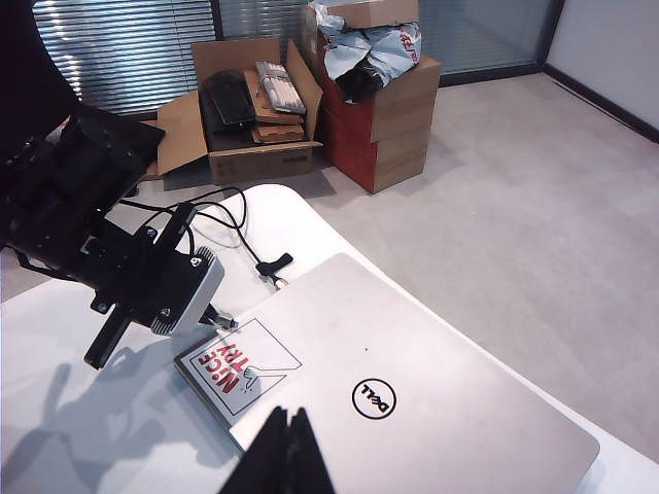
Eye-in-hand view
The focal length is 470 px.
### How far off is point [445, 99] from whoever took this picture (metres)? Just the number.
2.499

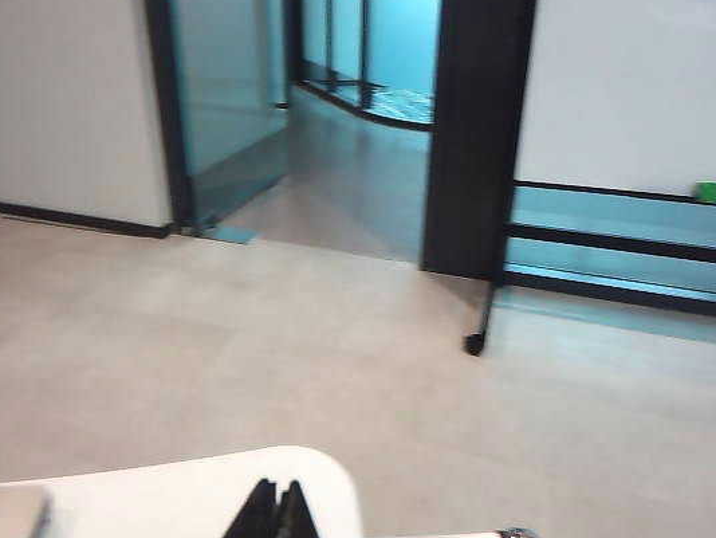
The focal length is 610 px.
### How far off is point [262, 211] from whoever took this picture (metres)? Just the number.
2.880

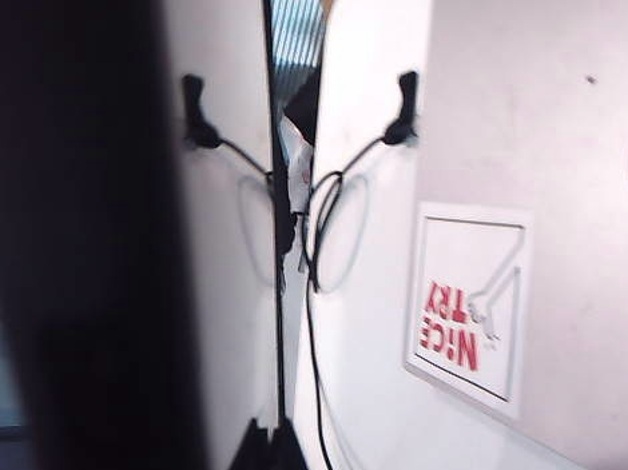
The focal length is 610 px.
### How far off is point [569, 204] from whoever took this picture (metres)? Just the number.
0.239

